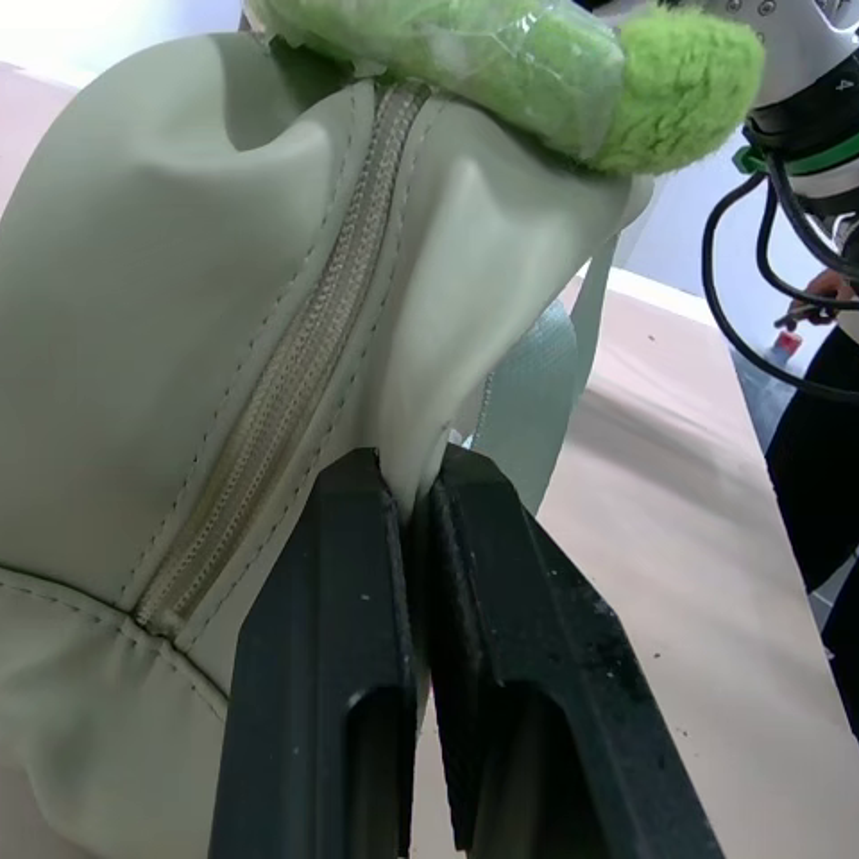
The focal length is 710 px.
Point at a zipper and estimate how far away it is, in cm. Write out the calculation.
Location: (281, 407)
Edge pixels: (166, 635), (424, 90)
Size in pixels = √((424 - 166)² + (635 - 90)²) = 603 px
Real size ≈ 9.0 cm
Distance = focal length · real size / size in pixels = 710 · 9.0 / 603 = 10.6 cm
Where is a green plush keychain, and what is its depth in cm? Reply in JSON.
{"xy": [643, 97], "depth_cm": 9.2}
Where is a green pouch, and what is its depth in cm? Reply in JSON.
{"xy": [265, 260], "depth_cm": 10.2}
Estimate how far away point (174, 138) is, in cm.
10.8
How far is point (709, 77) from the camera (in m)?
0.093
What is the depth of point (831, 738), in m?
0.242
